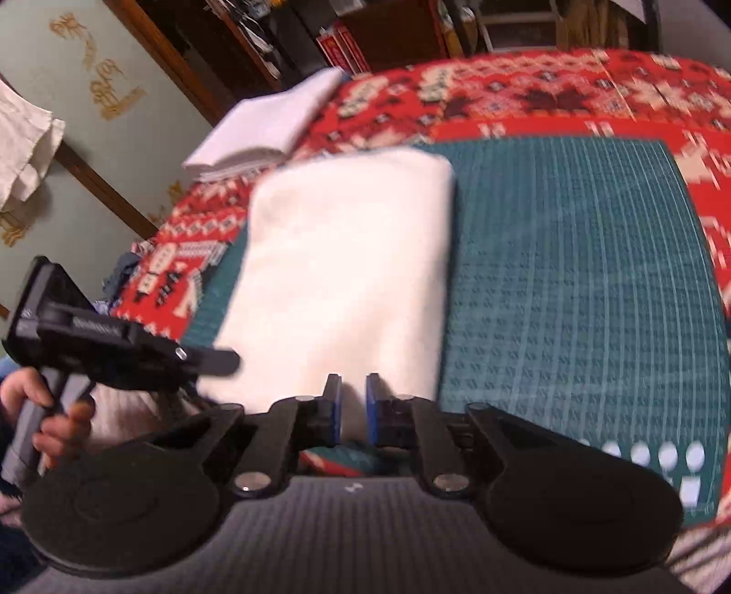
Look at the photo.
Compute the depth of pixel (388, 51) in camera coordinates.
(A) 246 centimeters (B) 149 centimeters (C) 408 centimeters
(B)
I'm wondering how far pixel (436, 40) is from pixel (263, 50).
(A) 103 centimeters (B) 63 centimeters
(A)
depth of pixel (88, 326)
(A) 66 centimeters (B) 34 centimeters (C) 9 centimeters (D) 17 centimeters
(D)
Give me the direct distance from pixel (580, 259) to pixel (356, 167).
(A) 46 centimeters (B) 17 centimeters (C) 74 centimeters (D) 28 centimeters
(B)
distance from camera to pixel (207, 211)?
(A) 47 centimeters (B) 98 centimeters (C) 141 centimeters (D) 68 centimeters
(A)
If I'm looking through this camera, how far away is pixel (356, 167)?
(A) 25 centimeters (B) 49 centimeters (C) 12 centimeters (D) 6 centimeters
(A)
